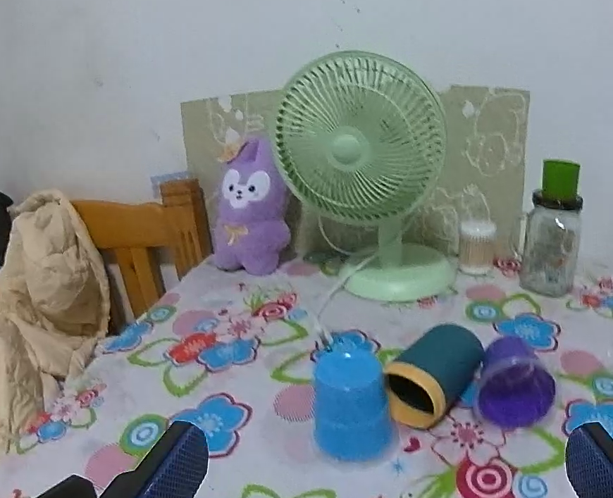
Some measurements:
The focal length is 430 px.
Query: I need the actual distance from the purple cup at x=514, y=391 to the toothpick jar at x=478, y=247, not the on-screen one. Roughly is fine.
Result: 303 mm
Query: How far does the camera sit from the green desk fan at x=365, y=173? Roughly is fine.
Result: 492 mm
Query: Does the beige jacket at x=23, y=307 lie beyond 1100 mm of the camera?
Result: no
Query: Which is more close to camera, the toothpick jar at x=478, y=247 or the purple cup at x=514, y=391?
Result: the purple cup
